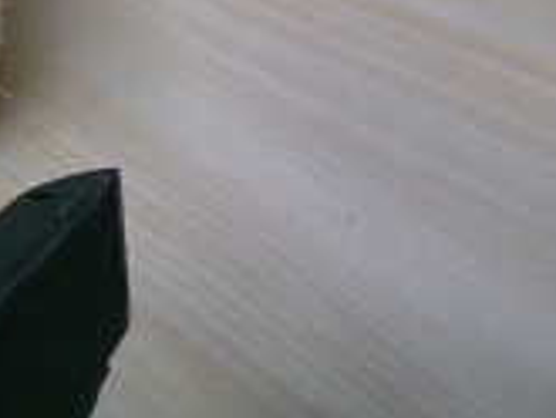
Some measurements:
Of pixel (x=331, y=406) and pixel (x=203, y=123), the one with the larger depth is pixel (x=203, y=123).
Of pixel (x=389, y=25) and pixel (x=365, y=220), the one with the larger depth is pixel (x=389, y=25).
The camera is separated from pixel (x=190, y=109) by 163 millimetres.
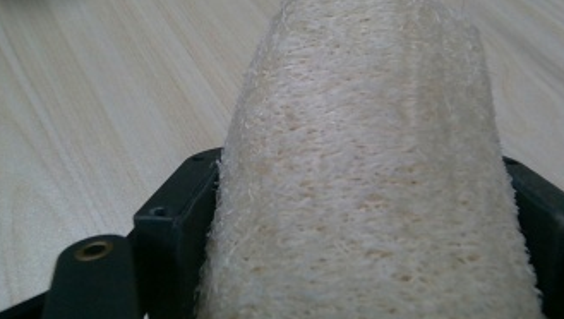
Of pixel (x=78, y=160) and pixel (x=330, y=64), the one with the larger depth is pixel (x=78, y=160).
The camera is separated from pixel (x=228, y=189) by 74 millimetres.
